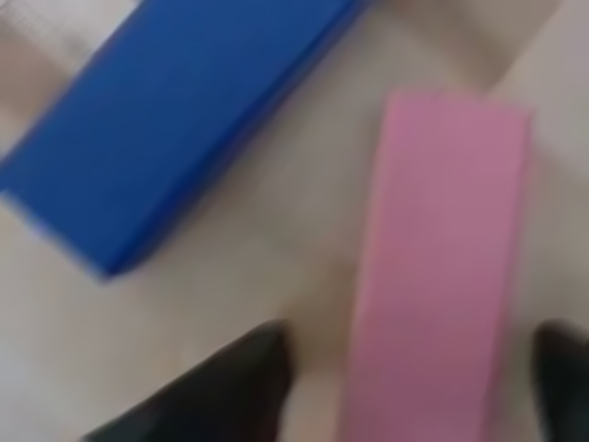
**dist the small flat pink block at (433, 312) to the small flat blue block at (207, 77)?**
Around 0.048 meters.

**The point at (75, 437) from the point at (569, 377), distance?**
Around 0.081 meters.

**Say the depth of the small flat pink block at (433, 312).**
Depth: 0.086 meters.

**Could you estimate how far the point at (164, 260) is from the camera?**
That's 0.104 meters.

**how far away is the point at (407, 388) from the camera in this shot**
It's roughly 0.086 meters from the lens.

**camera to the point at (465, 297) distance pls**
The camera is 0.085 meters from the point at (465, 297).

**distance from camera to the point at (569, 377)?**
Estimated at 0.086 meters.

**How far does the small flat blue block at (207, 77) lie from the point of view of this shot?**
0.092 meters.

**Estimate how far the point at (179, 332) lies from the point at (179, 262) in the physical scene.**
Close to 0.012 meters.

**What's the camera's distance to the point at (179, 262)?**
I'd estimate 0.104 meters.

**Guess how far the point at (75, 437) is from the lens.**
It's about 0.104 meters away.

